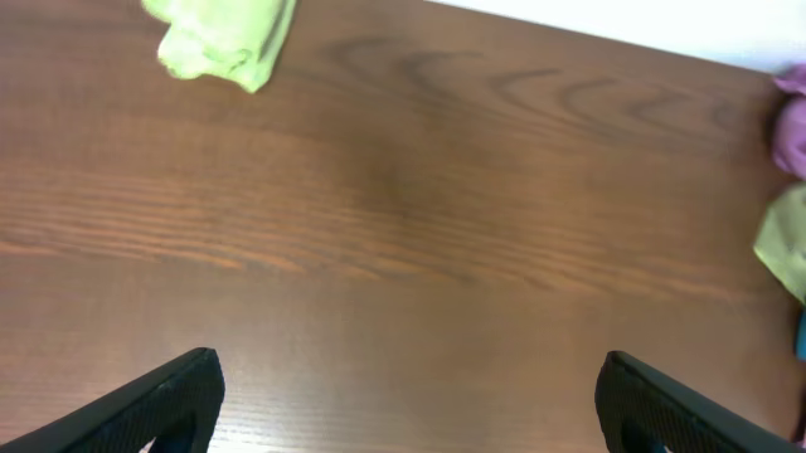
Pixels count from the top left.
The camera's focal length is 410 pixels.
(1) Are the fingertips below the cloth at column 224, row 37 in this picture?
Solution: Yes.
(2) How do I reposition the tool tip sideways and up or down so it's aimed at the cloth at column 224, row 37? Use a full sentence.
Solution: Aligning the claw with the cloth at column 224, row 37 in the end effector's frame takes 17.8cm left and 6.4cm up.
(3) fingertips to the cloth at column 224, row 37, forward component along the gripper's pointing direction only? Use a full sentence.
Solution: The cloth at column 224, row 37 lies ahead of the gripper tips, along the gripper axis, by 36.9cm.
